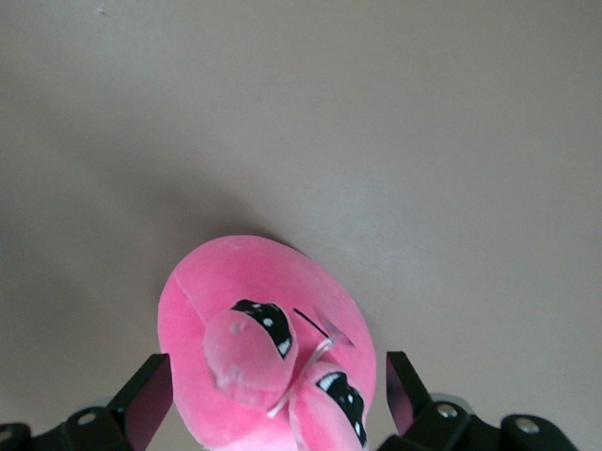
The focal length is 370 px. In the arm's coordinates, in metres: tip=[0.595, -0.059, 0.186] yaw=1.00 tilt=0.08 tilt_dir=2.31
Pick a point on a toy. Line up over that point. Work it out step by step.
Toy: at (273, 330)
Where the gripper would land: (280, 345)
Offset right in the picture ≈ -0.004 m
Offset up in the picture ≈ 0.006 m
Picture right, in the arm's axes = (cos(yaw), sin(yaw)) = (cos(1.00), sin(1.00)) = (0.540, 0.841)
Picture up, in the arm's axes = (-sin(yaw), cos(yaw)) = (-0.841, 0.540)
Move = offset right × picture right + offset up × picture up = -0.004 × (0.540, 0.841) + 0.006 × (-0.841, 0.540) = (-0.007, 0.000) m
New position = tip + move = (0.595, -0.059) + (-0.007, 0.000) = (0.588, -0.059) m
Length of the move = √((-0.007)² + 0.000²) = 0.007 m
Lined up before the move (within 0.02 m)? 0.007 < 0.02, so yes
